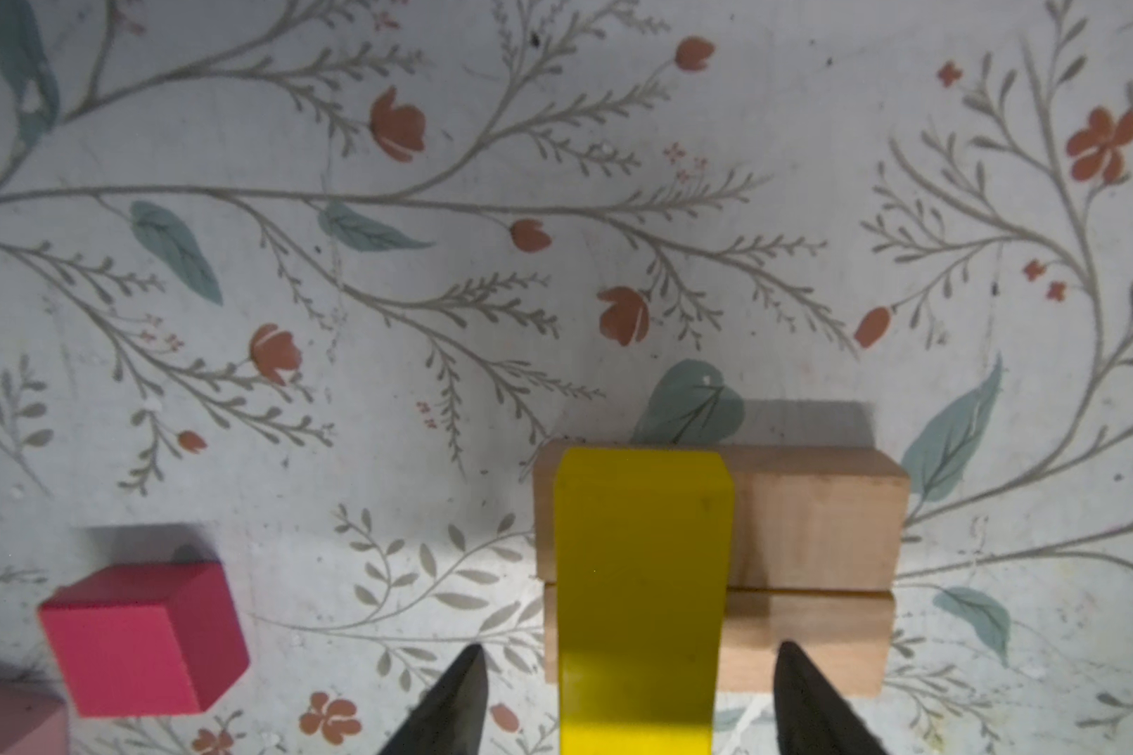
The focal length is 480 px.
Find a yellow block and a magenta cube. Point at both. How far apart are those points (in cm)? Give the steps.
Yellow block: at (644, 507), depth: about 8.0 cm
Magenta cube: at (143, 627), depth: about 10.5 cm
Offset in the image plane: about 11.5 cm
Depth offset = 10.5 - 8.0 = 2.5 cm
Total distance = sqrt(offset in the image plane^2 + depth offset^2) = sqrt(11.5^2 + 2.5^2) = 11.8 cm
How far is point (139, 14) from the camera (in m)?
0.089
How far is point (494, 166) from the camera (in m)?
0.095
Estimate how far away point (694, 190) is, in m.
0.095
